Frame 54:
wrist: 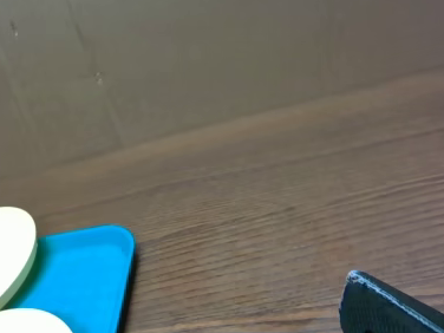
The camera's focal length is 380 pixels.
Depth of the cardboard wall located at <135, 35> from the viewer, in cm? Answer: Approximately 54.9 cm
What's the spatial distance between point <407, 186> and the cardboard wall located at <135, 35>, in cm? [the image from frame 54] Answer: Approximately 39.9 cm
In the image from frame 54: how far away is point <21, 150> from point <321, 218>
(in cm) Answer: Approximately 50.9 cm
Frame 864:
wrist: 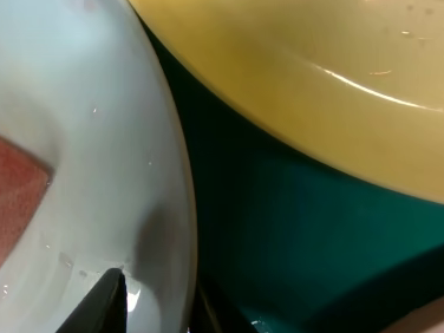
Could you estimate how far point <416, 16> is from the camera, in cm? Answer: Approximately 8.6 cm
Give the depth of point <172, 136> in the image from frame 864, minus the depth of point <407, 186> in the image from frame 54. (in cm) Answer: -30.2 cm
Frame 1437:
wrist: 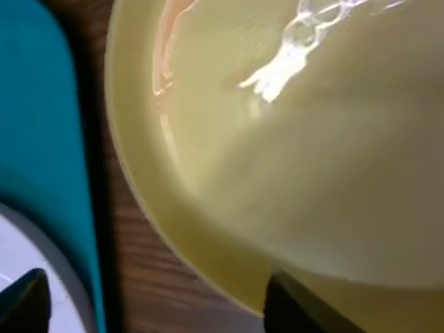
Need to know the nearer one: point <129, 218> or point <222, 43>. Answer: Point <222, 43>
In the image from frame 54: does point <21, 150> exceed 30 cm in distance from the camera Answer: Yes
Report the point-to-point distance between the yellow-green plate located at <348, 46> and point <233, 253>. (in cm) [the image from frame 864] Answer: Approximately 5.7 cm
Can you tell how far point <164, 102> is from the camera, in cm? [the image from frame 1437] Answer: Approximately 17.3 cm
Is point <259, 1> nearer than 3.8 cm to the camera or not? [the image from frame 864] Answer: No
